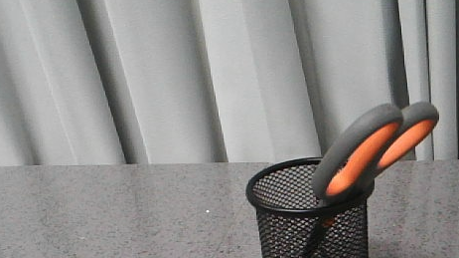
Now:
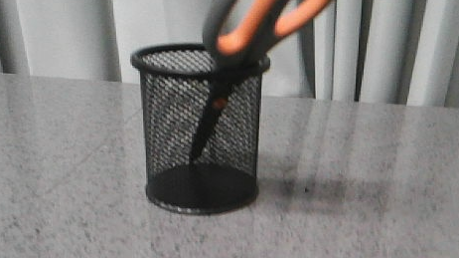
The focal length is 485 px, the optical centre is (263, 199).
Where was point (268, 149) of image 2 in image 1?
[376, 236]
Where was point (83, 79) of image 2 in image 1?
[194, 162]
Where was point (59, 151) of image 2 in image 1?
[185, 256]
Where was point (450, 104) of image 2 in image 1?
out of view
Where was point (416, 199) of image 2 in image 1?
out of view
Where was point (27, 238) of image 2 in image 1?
out of view
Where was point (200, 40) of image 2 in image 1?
[296, 116]
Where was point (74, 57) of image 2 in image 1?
[184, 143]
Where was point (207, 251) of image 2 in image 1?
out of view
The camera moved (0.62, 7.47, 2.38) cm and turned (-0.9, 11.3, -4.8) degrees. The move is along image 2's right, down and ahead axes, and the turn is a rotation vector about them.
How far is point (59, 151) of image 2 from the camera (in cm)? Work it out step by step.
Match in image 1: (185, 256)
Lens distortion: small
Corrected for the turn = (185, 256) rotated by (0.9, -11.3, 4.8) degrees = (78, 240)
Disparity in y = 240 - 151 = 89 px
Pixels from centre = 240 - 199 = 41 px
Depth = (focal length * move down - pixels from centre * move ahead) / disparity = (485 * 7.47 - 41 * 2.38) / 89 = (3622.95 - 97.58) / 89 = 3525.37 / 89 = 39.6 cm
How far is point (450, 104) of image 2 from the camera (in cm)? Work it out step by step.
Match in image 1: out of view, so can't triangulate
Estimated depth ~ 60.3 cm
